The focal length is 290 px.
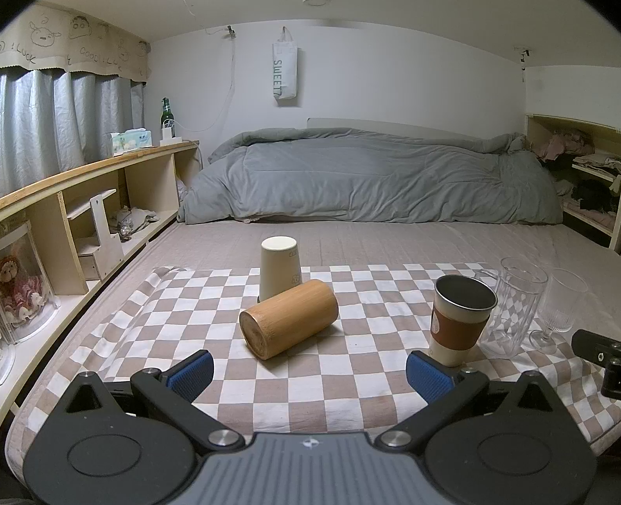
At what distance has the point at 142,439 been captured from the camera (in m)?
0.05

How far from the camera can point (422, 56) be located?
1232 millimetres

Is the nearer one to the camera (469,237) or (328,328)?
(328,328)

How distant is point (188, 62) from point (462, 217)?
5.030 feet

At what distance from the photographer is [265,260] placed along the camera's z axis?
1.433ft

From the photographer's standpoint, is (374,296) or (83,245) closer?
(374,296)

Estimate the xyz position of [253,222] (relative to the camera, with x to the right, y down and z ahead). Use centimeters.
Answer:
(-21.6, -11.5, 110.0)

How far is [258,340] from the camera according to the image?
340 mm

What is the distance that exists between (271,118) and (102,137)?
818 mm

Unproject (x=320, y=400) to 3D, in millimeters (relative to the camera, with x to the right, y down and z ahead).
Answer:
(11, 163, 294)

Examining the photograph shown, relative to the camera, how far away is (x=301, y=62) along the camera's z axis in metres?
1.24

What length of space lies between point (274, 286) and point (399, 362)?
21.5 centimetres

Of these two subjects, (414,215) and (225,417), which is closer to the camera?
(225,417)

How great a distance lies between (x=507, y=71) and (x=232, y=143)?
1684 mm

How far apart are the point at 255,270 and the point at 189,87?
123.0cm

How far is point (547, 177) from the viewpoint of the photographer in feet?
3.93

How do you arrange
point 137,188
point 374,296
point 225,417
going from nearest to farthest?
point 225,417 → point 374,296 → point 137,188

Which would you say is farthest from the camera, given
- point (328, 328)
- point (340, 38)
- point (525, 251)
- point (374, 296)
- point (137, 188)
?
point (340, 38)

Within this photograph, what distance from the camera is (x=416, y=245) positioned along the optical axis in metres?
0.92

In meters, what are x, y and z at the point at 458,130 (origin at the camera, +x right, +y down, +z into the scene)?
(0.827, -0.708, 1.398)

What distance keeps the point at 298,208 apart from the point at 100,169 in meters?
0.70

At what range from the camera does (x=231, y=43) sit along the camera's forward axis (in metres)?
1.17

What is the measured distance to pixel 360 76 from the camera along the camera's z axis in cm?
128.4
